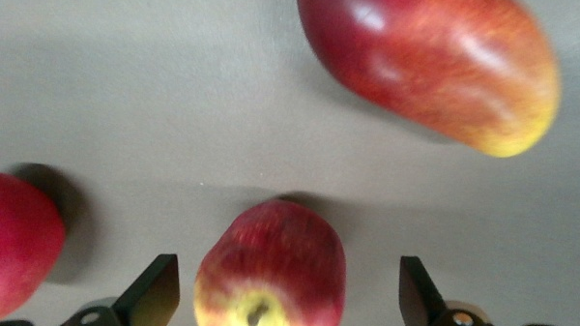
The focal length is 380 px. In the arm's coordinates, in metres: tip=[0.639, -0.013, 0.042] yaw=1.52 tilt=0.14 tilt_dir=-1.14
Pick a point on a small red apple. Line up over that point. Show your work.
Small red apple: at (271, 280)
Going straight down, the gripper lands at: (288, 276)
Error right in the picture: about -0.003 m
Error up in the picture: about 0.007 m
Picture right, in the arm's axes = (cos(yaw), sin(yaw)) = (cos(1.52), sin(1.52)) = (0.051, 0.999)
Picture up, in the arm's axes = (-sin(yaw), cos(yaw)) = (-0.999, 0.051)
Move = error right * picture right + error up * picture up = -0.003 * (0.051, 0.999) + 0.007 * (-0.999, 0.051) = (-0.007, -0.003) m
New position = tip + move = (0.639, -0.013) + (-0.007, -0.003) = (0.632, -0.016) m
Length of the move = sqrt((-0.007)^2 + (-0.003)^2) = 0.008 m
Lined up before the move (within 0.02 m)? 0.008 < 0.02, so yes
